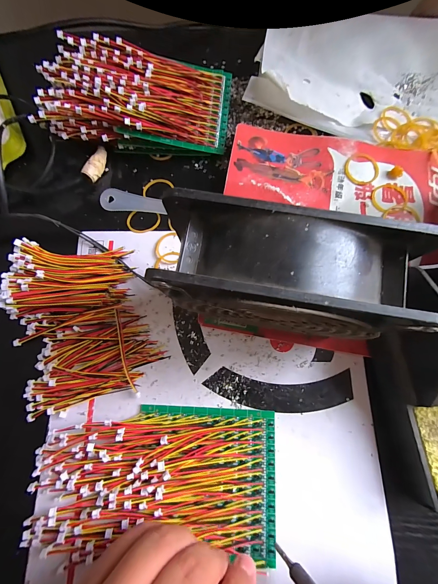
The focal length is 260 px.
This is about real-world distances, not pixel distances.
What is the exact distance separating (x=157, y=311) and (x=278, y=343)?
10.3cm

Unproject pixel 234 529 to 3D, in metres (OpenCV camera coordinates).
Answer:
(0.011, 0.160, 0.178)

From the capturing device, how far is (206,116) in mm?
257

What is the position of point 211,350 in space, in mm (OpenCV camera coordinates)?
(-6, 47, 212)

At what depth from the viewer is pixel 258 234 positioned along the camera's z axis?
108 mm

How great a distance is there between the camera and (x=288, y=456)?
19.2 centimetres

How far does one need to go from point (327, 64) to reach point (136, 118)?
210mm

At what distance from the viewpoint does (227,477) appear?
0.186 meters

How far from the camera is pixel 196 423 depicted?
7.68 inches

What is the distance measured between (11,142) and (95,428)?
27.4 centimetres

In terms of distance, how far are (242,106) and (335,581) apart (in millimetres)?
400

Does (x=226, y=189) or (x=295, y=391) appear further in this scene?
(x=226, y=189)

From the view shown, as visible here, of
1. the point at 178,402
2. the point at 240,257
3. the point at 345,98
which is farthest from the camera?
the point at 345,98

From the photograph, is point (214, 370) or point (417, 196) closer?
point (214, 370)

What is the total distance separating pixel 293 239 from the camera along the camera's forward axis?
0.344ft

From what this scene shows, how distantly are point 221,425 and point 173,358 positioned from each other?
0.204 ft

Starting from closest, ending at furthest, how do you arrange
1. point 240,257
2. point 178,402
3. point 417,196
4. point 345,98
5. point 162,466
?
point 240,257, point 162,466, point 178,402, point 417,196, point 345,98

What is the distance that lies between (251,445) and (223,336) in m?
0.081

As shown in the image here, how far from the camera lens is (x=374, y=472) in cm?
18.5

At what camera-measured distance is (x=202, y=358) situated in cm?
21.1

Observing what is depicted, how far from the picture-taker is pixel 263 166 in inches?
9.41

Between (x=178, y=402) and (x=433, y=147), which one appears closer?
(x=178, y=402)

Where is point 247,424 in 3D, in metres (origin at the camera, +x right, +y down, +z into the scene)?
(0.021, 0.098, 0.194)
